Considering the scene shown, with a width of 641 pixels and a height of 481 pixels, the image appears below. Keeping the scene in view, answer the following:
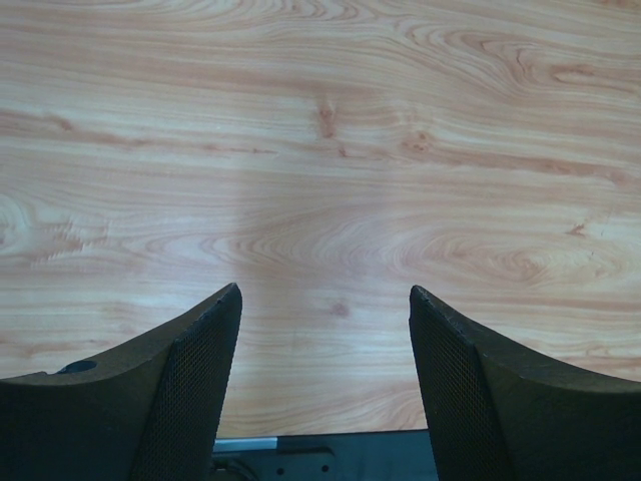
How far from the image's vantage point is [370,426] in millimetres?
366

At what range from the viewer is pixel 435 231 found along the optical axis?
37.0 centimetres

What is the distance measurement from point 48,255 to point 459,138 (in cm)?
36.8

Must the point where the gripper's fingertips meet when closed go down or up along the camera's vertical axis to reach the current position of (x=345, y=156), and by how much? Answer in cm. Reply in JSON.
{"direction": "up", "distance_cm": 9.8}

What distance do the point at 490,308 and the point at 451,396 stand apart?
0.316 m

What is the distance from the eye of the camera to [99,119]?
307mm

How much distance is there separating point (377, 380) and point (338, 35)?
0.315 meters

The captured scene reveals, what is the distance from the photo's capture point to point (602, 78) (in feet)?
1.311

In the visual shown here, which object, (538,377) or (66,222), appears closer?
(538,377)

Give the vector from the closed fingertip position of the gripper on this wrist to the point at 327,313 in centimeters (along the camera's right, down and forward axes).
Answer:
(0.1, 4.2, 20.3)

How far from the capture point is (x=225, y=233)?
1.086 ft

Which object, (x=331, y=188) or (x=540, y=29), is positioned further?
(x=540, y=29)

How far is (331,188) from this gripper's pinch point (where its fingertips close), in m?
0.210

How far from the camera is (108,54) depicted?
0.306m

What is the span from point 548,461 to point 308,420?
32.3 cm

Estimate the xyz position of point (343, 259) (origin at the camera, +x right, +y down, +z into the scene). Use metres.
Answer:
(0.014, 0.014, 0.353)

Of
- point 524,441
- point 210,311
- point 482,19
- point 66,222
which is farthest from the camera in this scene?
point 482,19

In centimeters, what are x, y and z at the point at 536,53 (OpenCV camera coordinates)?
(20.7, -18.8, 38.3)

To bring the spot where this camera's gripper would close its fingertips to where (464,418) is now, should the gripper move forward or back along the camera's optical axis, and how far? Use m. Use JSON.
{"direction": "back", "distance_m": 0.059}

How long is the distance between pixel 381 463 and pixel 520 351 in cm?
33.4

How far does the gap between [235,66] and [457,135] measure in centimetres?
21.0

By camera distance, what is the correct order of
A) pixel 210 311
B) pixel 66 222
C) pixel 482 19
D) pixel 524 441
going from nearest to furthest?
1. pixel 524 441
2. pixel 210 311
3. pixel 66 222
4. pixel 482 19

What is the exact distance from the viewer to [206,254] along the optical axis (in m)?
0.329

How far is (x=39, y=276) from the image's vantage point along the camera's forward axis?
30.3cm

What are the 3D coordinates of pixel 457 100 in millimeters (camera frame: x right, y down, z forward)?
(123, -135, 368)

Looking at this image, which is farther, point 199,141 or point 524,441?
point 199,141

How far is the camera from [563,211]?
15.65 inches
